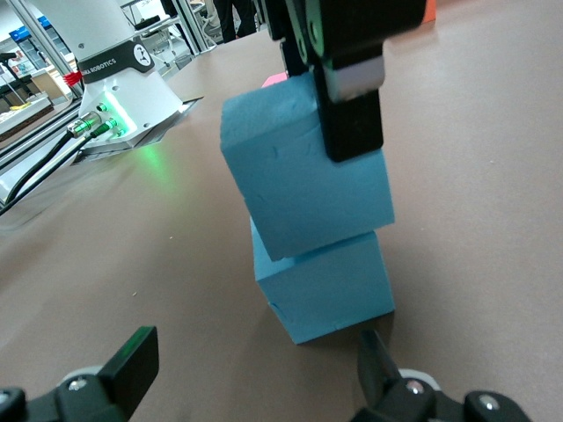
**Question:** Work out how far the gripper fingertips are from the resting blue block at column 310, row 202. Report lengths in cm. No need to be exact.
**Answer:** 7

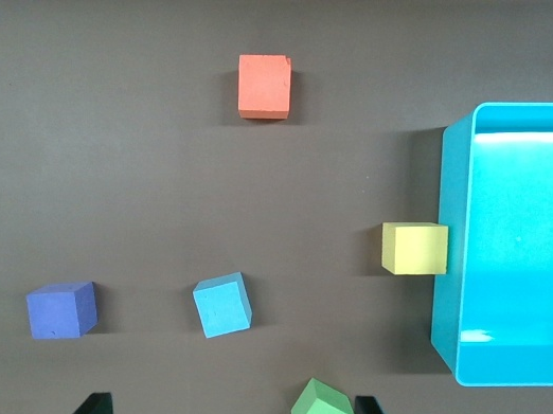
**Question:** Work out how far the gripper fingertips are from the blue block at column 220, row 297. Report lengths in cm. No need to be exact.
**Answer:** 35

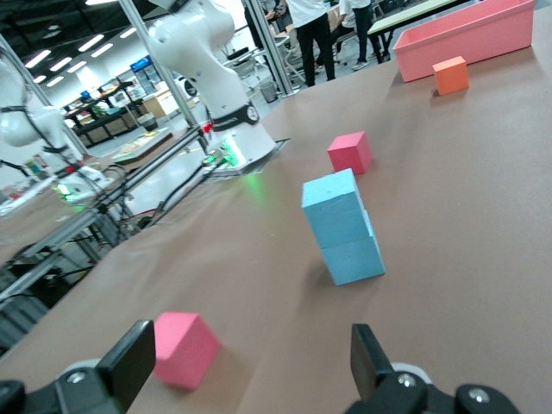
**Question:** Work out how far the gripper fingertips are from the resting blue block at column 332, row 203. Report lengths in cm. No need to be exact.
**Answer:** 22

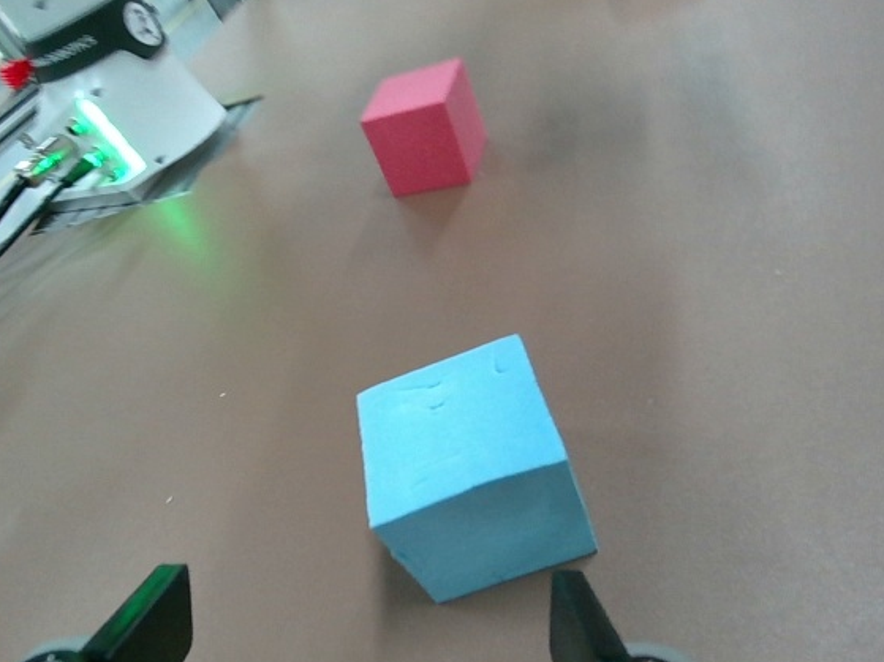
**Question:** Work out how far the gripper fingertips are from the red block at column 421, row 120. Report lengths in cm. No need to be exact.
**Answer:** 31

